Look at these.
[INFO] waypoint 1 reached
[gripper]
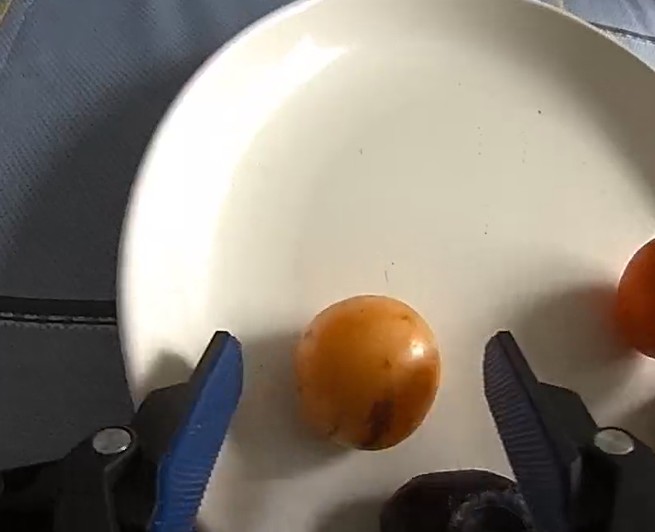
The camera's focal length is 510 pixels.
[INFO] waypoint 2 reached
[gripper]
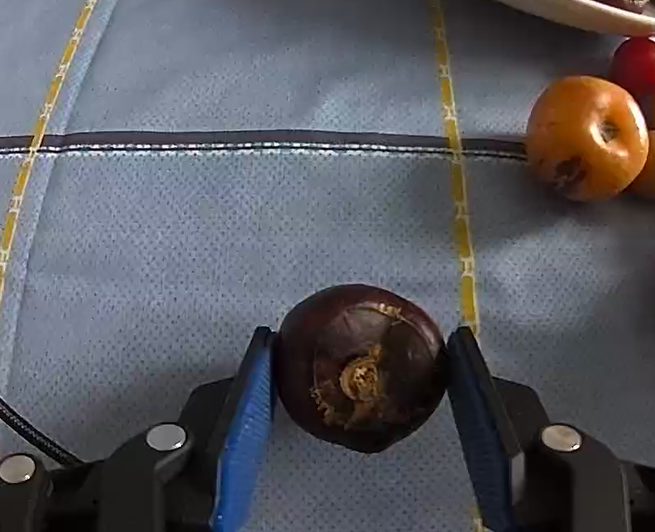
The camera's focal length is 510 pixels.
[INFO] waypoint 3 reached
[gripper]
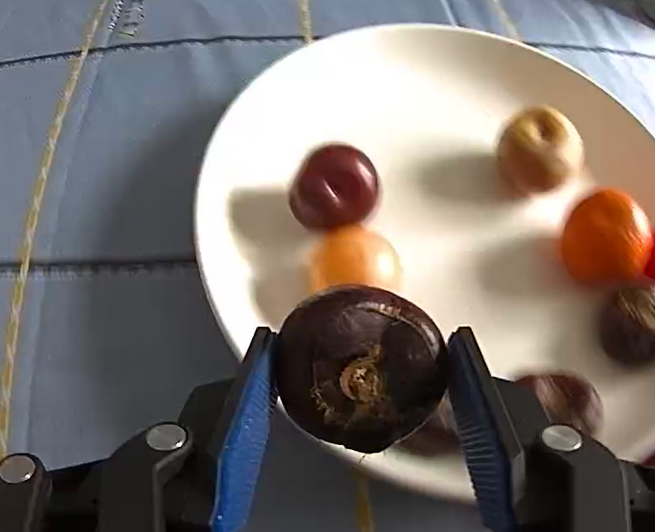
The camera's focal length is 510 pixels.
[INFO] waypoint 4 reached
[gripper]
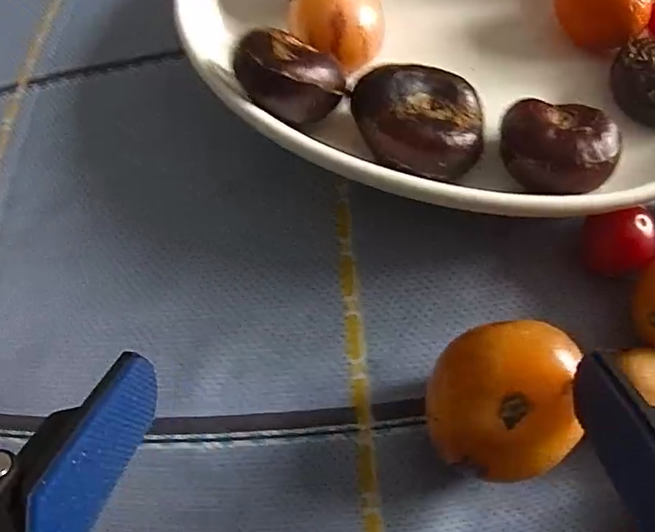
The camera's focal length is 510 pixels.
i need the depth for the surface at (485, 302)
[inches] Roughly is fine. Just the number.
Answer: 6
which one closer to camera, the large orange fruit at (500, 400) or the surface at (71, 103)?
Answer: large orange fruit at (500, 400)
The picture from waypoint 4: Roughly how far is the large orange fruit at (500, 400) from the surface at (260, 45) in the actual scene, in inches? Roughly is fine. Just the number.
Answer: 5
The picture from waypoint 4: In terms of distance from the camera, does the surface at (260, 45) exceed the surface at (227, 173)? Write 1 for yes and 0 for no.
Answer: 0
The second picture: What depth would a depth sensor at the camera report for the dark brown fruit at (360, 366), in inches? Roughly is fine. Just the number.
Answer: 4
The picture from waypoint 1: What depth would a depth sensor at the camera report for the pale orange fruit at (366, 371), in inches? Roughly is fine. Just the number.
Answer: 5
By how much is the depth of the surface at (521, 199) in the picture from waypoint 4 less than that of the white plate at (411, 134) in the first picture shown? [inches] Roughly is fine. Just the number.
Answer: 2
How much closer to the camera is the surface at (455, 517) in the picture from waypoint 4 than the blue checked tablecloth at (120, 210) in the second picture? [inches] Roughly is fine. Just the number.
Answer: 1
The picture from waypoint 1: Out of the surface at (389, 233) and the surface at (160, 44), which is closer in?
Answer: surface at (389, 233)
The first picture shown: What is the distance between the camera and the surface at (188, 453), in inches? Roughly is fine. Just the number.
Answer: 3
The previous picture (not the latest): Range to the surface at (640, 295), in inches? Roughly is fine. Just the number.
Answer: 8
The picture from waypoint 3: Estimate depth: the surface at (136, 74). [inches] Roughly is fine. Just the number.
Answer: 11
